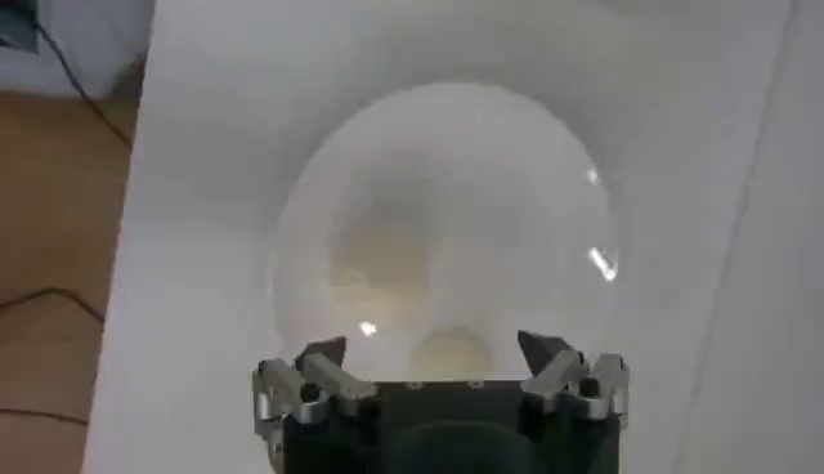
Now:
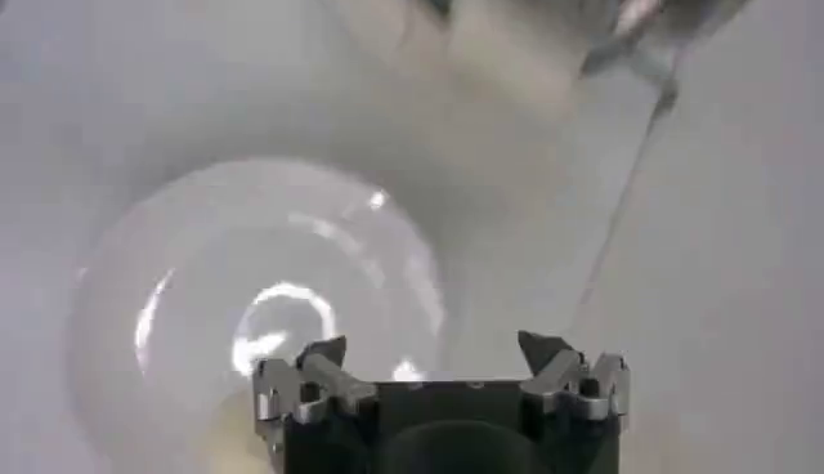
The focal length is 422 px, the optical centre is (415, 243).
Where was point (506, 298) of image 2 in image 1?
[666, 207]
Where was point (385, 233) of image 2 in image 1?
[547, 151]
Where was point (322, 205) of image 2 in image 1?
[481, 131]
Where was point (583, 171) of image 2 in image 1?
[729, 56]
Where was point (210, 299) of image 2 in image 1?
[387, 247]
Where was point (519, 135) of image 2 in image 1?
[657, 27]
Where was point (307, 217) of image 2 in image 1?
[466, 147]
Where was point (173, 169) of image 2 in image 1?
[331, 119]
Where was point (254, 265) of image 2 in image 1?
[422, 207]
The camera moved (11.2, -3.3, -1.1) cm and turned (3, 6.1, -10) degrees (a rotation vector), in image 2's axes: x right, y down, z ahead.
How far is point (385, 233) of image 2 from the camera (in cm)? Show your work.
In image 1: (547, 151)
Lens distortion: small
Corrected for the turn = (547, 151) rotated by (-3, -6.1, 10) degrees = (510, 196)
Disparity in x = 510 - 385 = 125 px
Pixels from centre = 510 - 415 = 95 px
Depth = (focal length × move right - pixels from centre × move ahead) / disparity = (422 × 11.2 - 95 × (-1.1)) / 125 = (4726.4 - (-104.5)) / 125 = 4830.9 / 125 = 38.6 cm
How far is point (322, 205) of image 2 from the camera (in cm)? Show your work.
In image 1: (481, 131)
Lens distortion: small
Corrected for the turn = (481, 131) rotated by (-3, -6.1, 10) degrees = (451, 164)
Disparity in x = 451 - 322 = 129 px
Pixels from centre = 451 - 415 = 36 px
Depth = (focal length × move right - pixels from centre × move ahead) / disparity = (422 × 11.2 - 36 × (-1.1)) / 129 = (4726.4 - (-39.6)) / 129 = 4766 / 129 = 36.9 cm
